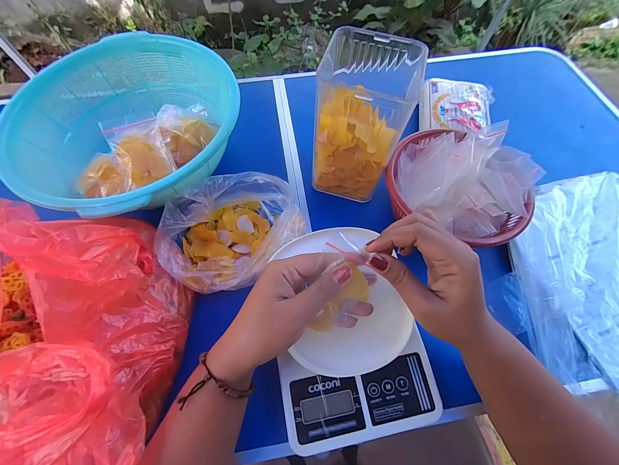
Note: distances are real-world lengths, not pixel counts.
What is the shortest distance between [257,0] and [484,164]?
1.712m

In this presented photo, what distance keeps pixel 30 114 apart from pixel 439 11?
4.993 feet

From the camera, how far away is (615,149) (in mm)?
446

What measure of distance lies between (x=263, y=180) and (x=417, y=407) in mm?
304

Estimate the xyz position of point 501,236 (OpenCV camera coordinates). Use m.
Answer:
(0.233, 0.005, 0.326)

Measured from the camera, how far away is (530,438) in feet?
0.785

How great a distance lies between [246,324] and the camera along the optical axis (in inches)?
8.66

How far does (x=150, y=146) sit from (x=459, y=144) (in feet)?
1.268

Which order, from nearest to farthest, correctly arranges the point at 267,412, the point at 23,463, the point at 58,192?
the point at 23,463 → the point at 267,412 → the point at 58,192

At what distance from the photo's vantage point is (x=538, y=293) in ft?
1.037

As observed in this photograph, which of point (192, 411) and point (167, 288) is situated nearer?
point (192, 411)

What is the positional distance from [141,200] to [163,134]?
105 millimetres

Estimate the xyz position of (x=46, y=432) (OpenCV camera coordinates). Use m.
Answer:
(-0.144, 0.110, 0.148)

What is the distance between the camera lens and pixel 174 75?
44.9 centimetres

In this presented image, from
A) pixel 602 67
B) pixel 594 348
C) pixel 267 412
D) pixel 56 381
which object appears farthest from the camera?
pixel 602 67

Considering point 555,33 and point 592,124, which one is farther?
point 555,33

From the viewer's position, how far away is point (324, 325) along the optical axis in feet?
0.824

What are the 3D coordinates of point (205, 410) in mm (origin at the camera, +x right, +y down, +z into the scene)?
(-83, 142, 214)

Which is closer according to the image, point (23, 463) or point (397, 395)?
point (23, 463)

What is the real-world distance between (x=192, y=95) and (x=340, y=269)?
417 mm

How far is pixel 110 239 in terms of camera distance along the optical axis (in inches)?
9.81

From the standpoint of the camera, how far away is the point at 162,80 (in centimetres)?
45.6

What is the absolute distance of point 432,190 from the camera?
0.313 meters
